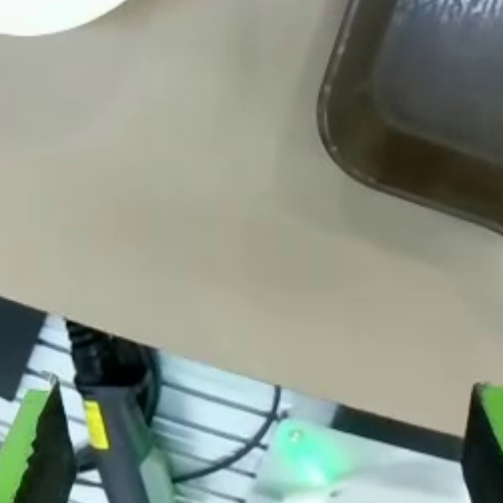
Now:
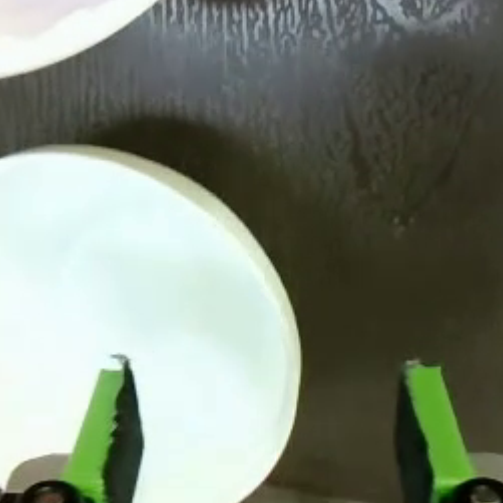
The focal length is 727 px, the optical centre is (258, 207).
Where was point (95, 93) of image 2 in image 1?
out of view
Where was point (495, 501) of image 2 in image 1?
on the gripper
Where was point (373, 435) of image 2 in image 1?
out of view
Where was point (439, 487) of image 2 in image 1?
on the gripper
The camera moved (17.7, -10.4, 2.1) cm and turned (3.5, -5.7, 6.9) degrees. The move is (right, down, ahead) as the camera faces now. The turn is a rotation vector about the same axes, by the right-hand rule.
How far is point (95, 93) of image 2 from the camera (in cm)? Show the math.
Same point in image 1: out of view, so can't triangulate
Depth by eye ≈ 21.3 cm
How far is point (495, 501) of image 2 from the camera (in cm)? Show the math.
Same point in image 1: it moves with the camera, so can't triangulate
Depth by eye ≈ 9.5 cm
